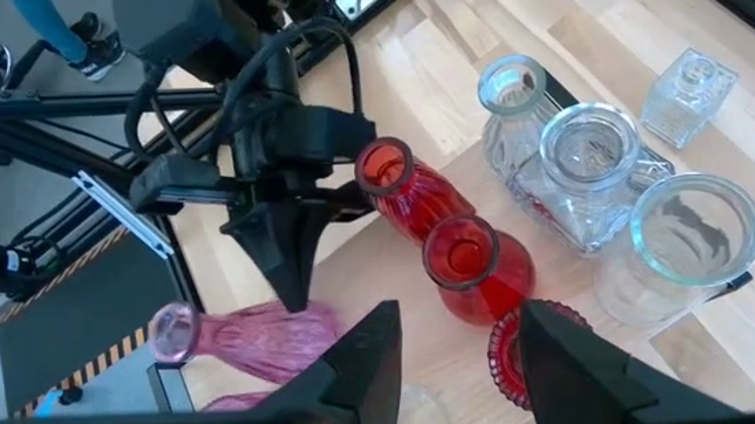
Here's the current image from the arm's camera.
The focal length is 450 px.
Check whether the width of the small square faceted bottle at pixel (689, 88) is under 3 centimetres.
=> No
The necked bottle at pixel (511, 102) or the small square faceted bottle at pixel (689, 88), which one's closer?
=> Pretty sure it's the necked bottle.
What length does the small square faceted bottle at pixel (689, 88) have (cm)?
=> 8.7 centimetres.
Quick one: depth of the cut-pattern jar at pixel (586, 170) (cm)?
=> It's about 21.9 centimetres away.
